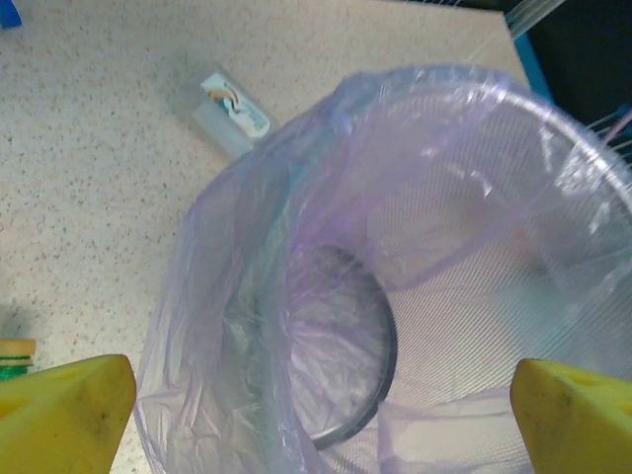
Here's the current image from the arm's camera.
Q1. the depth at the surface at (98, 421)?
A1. 8.0 centimetres

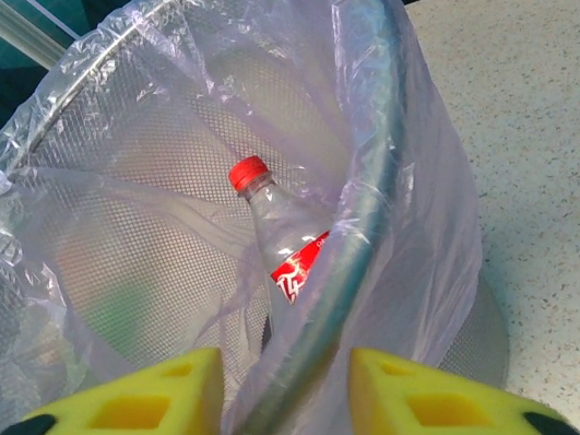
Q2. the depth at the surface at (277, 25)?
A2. 21.9 centimetres

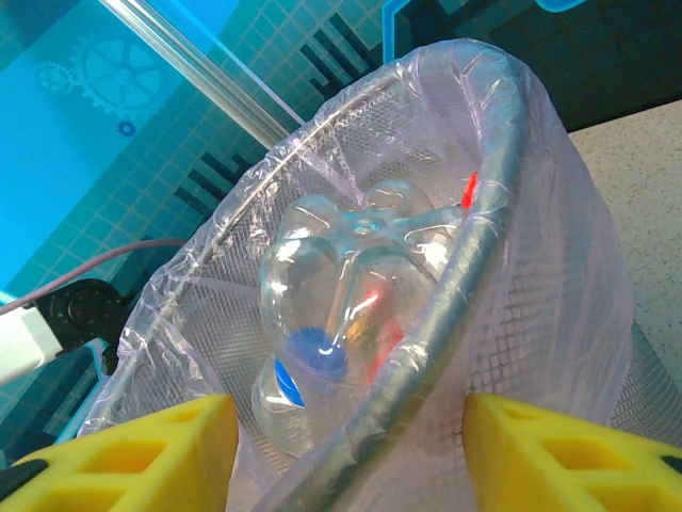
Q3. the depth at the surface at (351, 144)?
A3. 26.1 centimetres

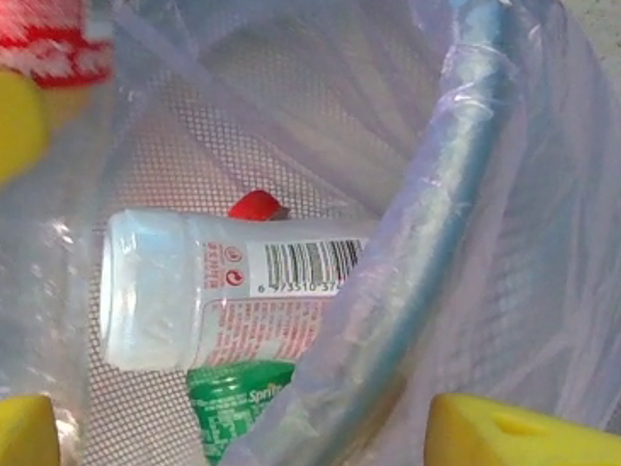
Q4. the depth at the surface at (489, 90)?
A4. 10.4 centimetres

